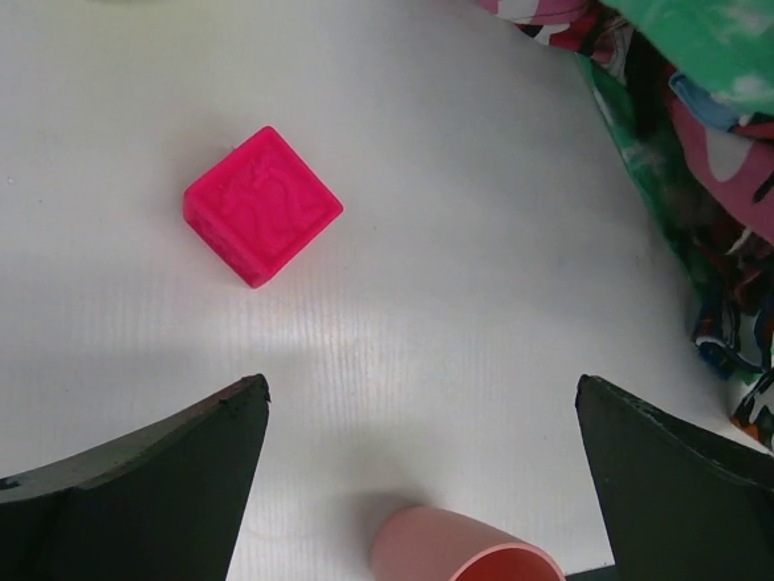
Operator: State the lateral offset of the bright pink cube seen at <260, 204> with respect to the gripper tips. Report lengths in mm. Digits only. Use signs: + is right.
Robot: -74
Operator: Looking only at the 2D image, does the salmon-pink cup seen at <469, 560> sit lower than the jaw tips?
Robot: yes
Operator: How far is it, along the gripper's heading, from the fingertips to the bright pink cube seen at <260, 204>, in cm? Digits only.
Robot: 11.0
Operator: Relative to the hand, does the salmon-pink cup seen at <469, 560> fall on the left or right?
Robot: right
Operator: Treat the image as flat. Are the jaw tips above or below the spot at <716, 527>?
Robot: above
